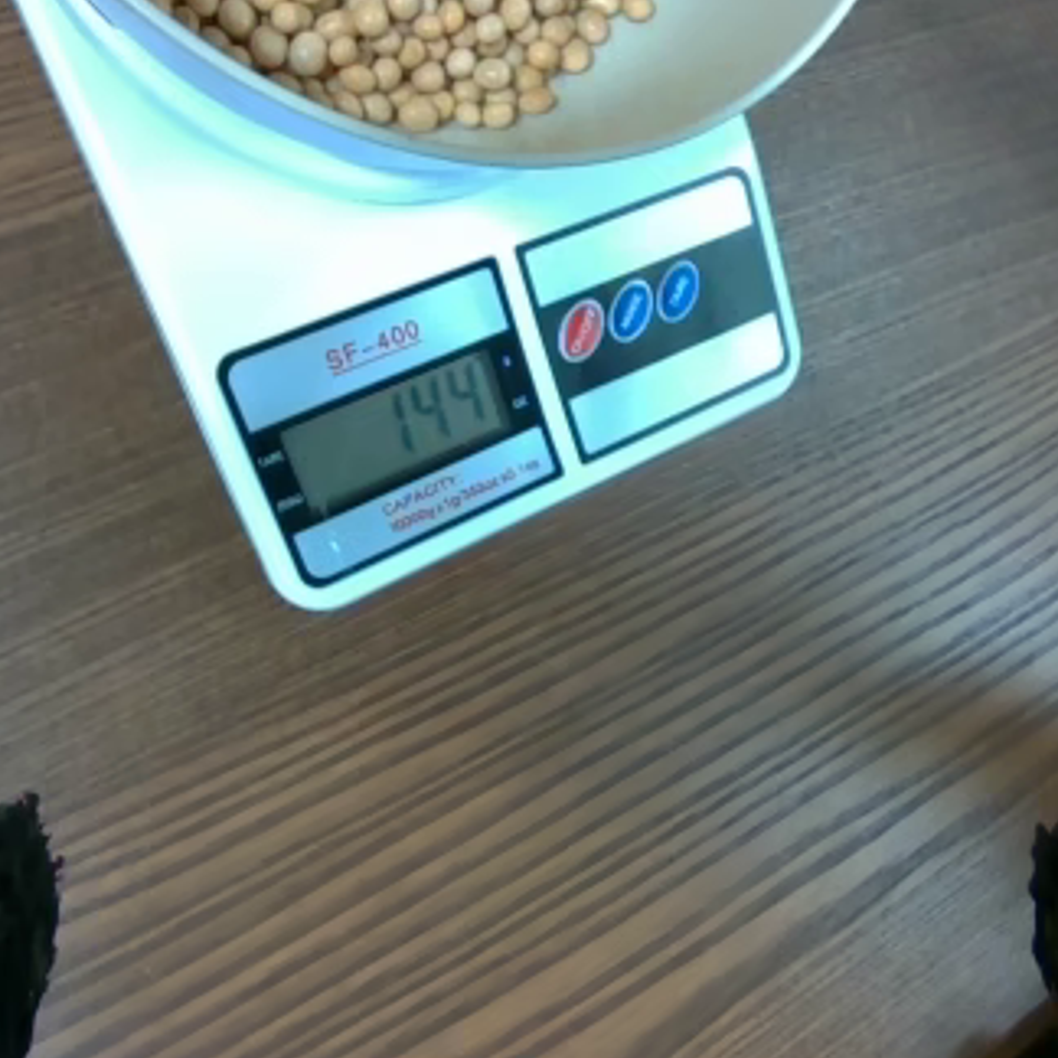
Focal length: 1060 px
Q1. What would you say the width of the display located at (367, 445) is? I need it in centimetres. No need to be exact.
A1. 2 centimeters.

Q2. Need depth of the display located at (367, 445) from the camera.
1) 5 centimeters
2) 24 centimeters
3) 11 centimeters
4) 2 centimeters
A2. 2

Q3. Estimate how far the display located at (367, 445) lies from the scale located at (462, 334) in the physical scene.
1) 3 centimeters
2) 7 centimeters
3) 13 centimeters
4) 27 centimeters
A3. 1

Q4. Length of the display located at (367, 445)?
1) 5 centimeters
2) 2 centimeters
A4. 1

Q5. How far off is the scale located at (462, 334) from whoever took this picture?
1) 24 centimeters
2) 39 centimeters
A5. 1

